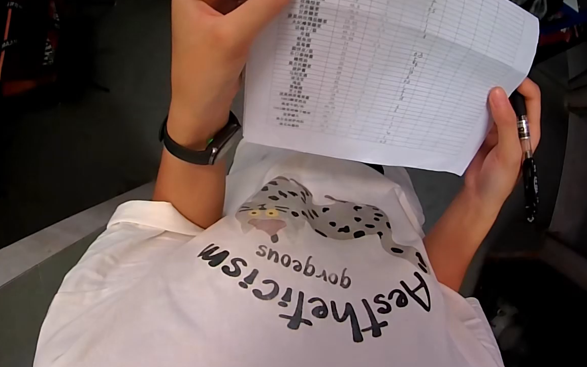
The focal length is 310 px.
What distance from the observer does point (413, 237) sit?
1.003 feet

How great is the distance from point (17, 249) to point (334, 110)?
83.2 centimetres

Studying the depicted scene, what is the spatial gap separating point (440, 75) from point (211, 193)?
0.226 metres

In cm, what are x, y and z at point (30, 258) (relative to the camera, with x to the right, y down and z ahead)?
(-59.7, 18.4, 51.2)

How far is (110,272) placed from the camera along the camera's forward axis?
204 millimetres

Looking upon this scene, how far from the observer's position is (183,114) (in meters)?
0.195

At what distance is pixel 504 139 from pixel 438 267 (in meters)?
0.193

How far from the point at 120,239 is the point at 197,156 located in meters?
0.102

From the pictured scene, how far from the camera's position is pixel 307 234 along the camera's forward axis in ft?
0.894

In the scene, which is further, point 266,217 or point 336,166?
point 336,166

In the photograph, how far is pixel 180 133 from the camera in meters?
0.212

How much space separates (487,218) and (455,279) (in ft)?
0.347

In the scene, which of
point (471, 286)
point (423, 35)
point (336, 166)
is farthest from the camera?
point (471, 286)

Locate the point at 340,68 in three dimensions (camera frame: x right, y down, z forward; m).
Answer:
(0.032, -0.076, 0.196)

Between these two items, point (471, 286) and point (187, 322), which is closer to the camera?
point (187, 322)

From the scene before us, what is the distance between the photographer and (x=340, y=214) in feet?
1.086

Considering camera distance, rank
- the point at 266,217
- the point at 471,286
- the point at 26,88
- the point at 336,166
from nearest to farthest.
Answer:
the point at 266,217 → the point at 336,166 → the point at 26,88 → the point at 471,286

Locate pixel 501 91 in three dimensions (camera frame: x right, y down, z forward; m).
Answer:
(0.167, -0.070, 0.198)

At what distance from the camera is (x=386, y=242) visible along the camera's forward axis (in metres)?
0.295

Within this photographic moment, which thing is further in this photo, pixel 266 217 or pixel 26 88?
pixel 26 88

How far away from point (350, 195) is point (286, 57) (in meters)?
0.218

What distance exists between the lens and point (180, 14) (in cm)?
15.2

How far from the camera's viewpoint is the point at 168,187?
0.275 m
